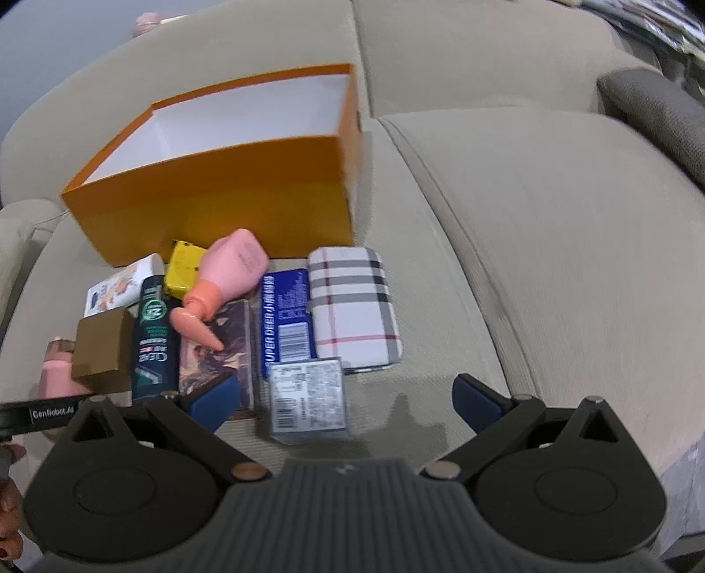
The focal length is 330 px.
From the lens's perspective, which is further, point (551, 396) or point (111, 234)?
point (111, 234)

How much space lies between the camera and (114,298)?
0.265m

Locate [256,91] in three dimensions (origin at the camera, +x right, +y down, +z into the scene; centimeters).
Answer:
(-11.6, -25.7, 34.6)

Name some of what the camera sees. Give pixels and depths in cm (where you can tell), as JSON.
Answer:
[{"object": "grey pillow", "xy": [651, 110]}, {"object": "picture-printed box", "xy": [220, 352], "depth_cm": 21.9}, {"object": "orange box", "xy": [220, 185], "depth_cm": 22.6}, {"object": "blue box", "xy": [284, 318], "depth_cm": 24.2}, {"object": "small clear labelled box", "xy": [306, 396]}, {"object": "plaid case", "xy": [352, 308], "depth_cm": 23.3}]

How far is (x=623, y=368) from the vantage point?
201 millimetres

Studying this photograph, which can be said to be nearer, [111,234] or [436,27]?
[111,234]

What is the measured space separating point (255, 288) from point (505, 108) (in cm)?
58.9

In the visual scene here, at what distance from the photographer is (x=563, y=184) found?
34.2 cm

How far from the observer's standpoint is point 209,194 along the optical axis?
0.232m

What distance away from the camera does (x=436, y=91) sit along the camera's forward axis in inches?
20.48

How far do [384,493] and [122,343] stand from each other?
245 millimetres

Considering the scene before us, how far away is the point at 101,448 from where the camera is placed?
0.169 feet

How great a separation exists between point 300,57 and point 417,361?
54.1 centimetres

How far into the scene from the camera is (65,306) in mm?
301

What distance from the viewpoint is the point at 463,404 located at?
0.373 ft

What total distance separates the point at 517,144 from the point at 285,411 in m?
0.471

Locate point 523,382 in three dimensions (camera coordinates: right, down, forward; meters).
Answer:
(0.132, 0.065, 0.217)

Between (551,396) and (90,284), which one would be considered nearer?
(551,396)
